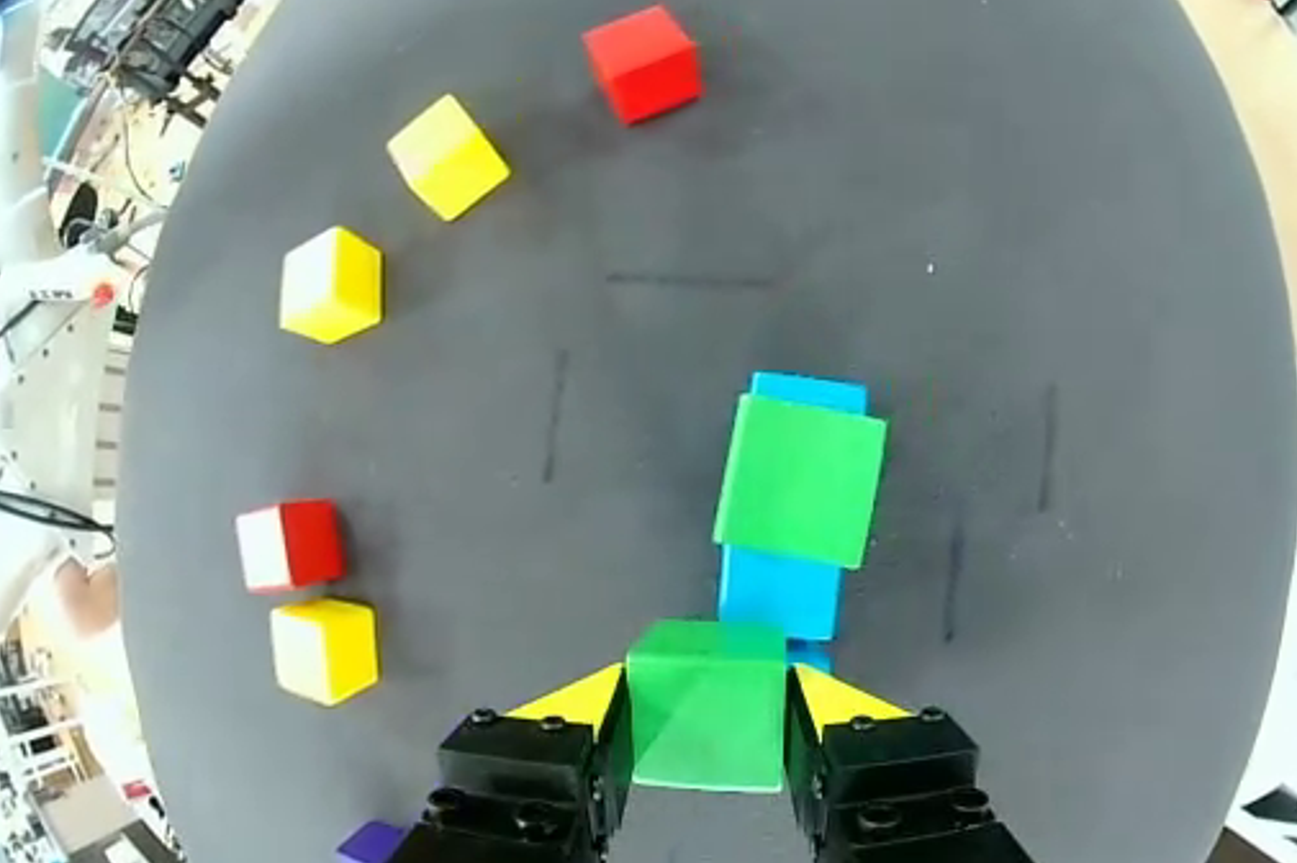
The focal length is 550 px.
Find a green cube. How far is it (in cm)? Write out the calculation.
Pixel: (805, 466)
Edges: (786, 554), (815, 405)
Size in pixels = √((815 - 786)² + (554 - 405)²) = 152 px
Real size ≈ 2.9 cm
Depth = focal length × real size / size in pixels = 550 × 2.9 / 152 = 10.5 cm
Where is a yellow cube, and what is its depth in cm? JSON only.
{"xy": [450, 165], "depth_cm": 14.5}
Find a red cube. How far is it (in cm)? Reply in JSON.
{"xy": [645, 57], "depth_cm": 13.9}
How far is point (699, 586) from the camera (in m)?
0.163
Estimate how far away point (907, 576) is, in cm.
16.1
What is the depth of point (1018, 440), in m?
0.161
